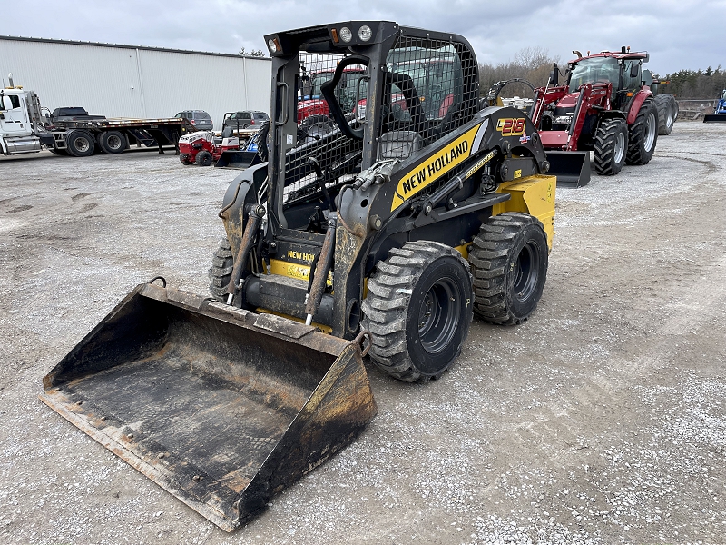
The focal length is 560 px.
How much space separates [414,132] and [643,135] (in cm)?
1162

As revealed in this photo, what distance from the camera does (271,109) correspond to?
13.1ft

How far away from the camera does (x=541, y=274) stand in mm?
5008

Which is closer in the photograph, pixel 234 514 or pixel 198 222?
pixel 234 514

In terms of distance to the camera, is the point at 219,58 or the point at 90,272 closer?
the point at 90,272

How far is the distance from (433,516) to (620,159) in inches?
476

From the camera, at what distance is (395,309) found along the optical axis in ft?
11.1

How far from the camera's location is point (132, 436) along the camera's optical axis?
3086mm

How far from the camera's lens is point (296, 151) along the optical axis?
428 cm

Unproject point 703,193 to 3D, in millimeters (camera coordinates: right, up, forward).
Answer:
(6405, 1492, 10445)

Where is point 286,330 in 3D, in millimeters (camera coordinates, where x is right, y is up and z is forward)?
(-430, -323, 3119)

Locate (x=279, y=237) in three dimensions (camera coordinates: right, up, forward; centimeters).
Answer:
(-62, 26, 411)

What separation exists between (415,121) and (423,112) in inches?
4.3

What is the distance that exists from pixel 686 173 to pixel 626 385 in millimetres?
10983

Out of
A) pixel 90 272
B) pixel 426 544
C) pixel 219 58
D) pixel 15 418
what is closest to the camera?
pixel 426 544

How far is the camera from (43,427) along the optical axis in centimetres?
335

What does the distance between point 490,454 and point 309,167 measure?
2589 millimetres

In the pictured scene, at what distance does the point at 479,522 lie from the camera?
2539 millimetres

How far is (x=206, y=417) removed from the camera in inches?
128

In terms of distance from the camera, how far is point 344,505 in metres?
2.67

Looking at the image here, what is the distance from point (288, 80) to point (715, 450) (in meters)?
3.56

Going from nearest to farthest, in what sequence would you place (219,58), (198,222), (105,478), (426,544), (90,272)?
(426,544) < (105,478) < (90,272) < (198,222) < (219,58)

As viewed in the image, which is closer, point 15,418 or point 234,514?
point 234,514
